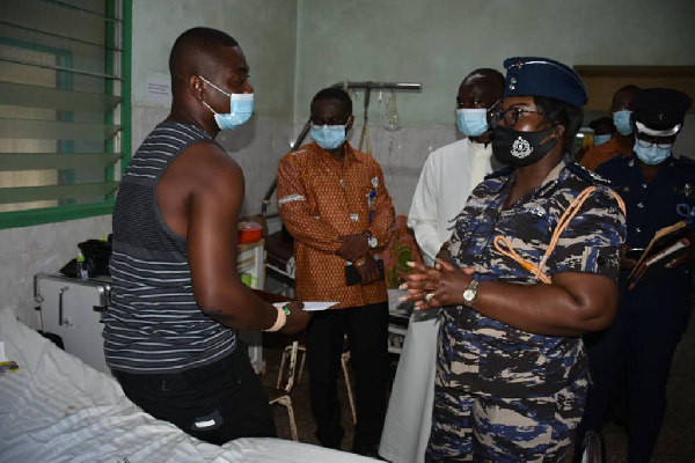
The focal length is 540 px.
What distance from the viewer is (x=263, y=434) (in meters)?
1.60

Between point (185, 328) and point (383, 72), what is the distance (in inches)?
152

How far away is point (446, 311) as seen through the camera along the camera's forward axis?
1.67 metres

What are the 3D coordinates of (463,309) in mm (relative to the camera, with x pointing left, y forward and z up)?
(-339, 1571, -228)

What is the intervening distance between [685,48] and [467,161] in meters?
2.80

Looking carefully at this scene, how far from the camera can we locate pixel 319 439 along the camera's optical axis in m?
2.84

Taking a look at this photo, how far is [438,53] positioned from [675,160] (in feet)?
8.49

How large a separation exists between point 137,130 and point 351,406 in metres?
2.10

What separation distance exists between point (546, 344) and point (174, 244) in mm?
1023

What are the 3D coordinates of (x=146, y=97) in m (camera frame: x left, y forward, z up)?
(1.21, 3.25, 0.81)

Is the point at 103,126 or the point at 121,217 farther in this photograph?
the point at 103,126

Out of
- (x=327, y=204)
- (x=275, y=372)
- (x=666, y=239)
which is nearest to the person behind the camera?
(x=666, y=239)

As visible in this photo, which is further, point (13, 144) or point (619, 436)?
point (619, 436)

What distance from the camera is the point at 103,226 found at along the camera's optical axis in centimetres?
301

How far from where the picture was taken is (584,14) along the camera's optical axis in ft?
14.1

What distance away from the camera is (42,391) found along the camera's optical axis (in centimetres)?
188

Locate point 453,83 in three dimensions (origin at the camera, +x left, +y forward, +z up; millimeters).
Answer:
(-911, 4633, 1269)

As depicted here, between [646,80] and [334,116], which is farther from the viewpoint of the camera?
[646,80]

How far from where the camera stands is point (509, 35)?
4461mm

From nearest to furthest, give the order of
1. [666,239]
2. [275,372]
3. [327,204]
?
1. [666,239]
2. [327,204]
3. [275,372]

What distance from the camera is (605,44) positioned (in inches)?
169

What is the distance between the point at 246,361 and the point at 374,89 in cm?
365

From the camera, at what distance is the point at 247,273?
362 cm
